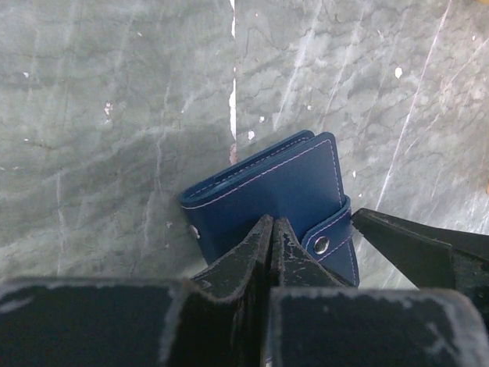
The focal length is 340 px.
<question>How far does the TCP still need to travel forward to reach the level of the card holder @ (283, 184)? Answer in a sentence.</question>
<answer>The along-axis distance from the fingertips to the card holder @ (283, 184) works out to 14 millimeters.</answer>
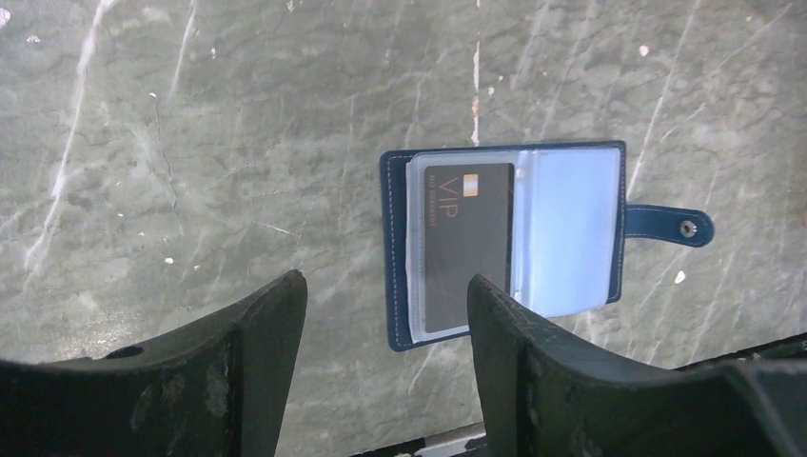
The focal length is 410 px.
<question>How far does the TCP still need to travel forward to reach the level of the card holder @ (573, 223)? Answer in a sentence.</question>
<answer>The along-axis distance from the fingertips to the card holder @ (573, 223) works out to 73 millimeters.</answer>
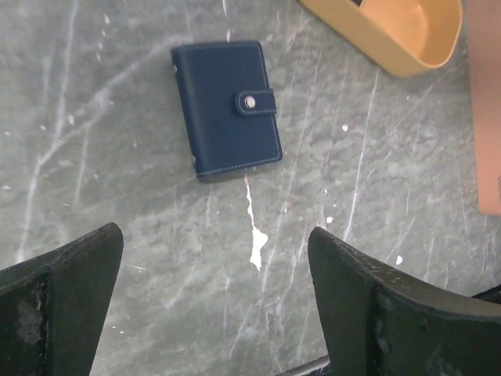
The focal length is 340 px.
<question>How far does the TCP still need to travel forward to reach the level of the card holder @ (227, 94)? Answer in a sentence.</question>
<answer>The along-axis distance from the fingertips to the card holder @ (227, 94) works out to 152 millimeters.</answer>
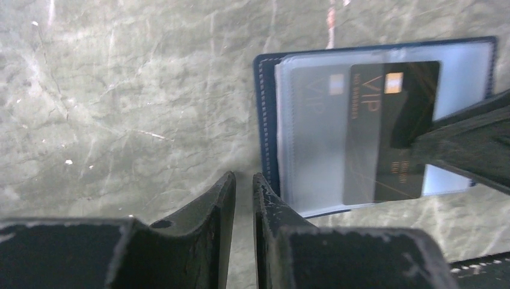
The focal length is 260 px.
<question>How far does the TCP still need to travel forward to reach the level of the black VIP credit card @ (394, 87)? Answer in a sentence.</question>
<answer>The along-axis distance from the fingertips to the black VIP credit card @ (394, 87) works out to 45 millimeters.</answer>
